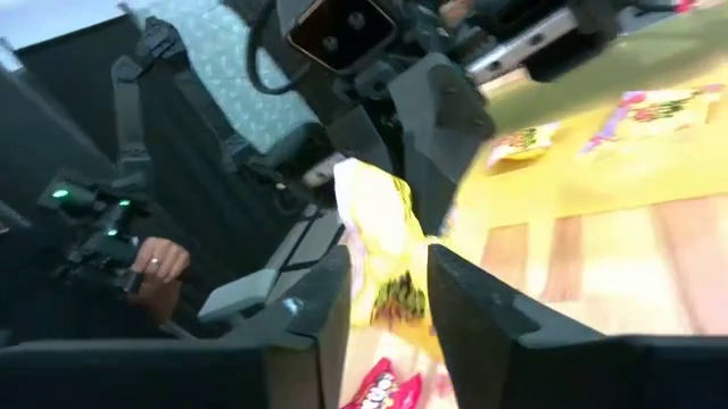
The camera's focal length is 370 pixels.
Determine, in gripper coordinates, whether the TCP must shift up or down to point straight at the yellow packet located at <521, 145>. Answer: Down
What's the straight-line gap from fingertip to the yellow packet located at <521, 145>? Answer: About 36.2 centimetres
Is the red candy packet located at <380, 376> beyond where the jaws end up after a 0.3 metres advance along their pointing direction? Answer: Nope
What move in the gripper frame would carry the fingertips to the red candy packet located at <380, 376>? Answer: Right 0.5 centimetres, down 18.6 centimetres, forward 13.9 centimetres
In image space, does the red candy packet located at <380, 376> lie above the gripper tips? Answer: Nope
